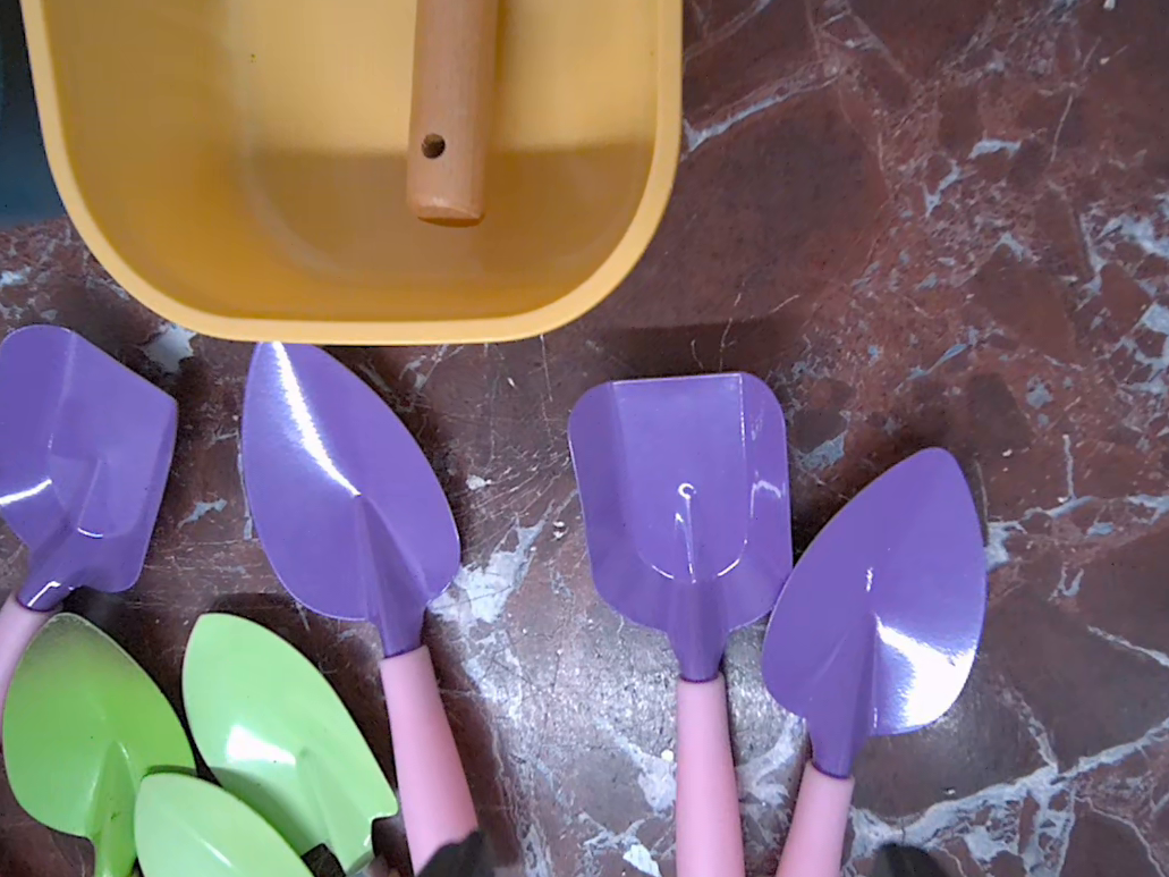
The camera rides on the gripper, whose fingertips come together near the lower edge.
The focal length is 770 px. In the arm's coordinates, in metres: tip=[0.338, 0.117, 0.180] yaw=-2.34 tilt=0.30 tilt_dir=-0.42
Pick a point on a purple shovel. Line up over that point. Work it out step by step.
Purple shovel: at (682, 470)
Going straight down, the gripper lands at: (732, 511)
Error right in the picture ≈ -0.017 m
Error up in the picture ≈ 0.013 m
Picture right, in the arm's axes = (cos(yaw), sin(yaw)) = (cos(-2.34), sin(-2.34)) = (-0.696, -0.718)
Picture up, in the arm's axes = (-sin(yaw), cos(yaw)) = (0.718, -0.696)
Move = error right × picture right + error up × picture up = -0.017 × (-0.696, -0.718) + 0.013 × (0.718, -0.696) = (0.021, 0.003) m
Goal = tip + move = (0.338, 0.117) + (0.021, 0.003) = (0.359, 0.120) m
Length of the move = √(0.021² + 0.003²) = 0.021 m
Lined up before moving (within 0.02 m)? 0.021 ≥ 0.02, so no
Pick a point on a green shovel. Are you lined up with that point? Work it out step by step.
Green shovel: at (92, 725)
Going straight down, the gripper lands at: (732, 511)
Error right in the picture ≈ -0.247 m
Error up in the picture ≈ -0.090 m
Picture right, in the arm's axes = (cos(yaw), sin(yaw)) = (cos(-2.34), sin(-2.34)) = (-0.696, -0.718)
Picture up, in the arm's axes = (-sin(yaw), cos(yaw)) = (0.718, -0.696)
Move = error right × picture right + error up × picture up = -0.247 × (-0.696, -0.718) + (-0.090) × (0.718, -0.696) = (0.107, 0.240) m
Goal = tip + move = (0.338, 0.117) + (0.107, 0.240) = (0.445, 0.357) m
Length of the move = √(0.107² + 0.240²) = 0.263 m
Lined up (within 0.02 m)? 0.263 ≥ 0.02, so no
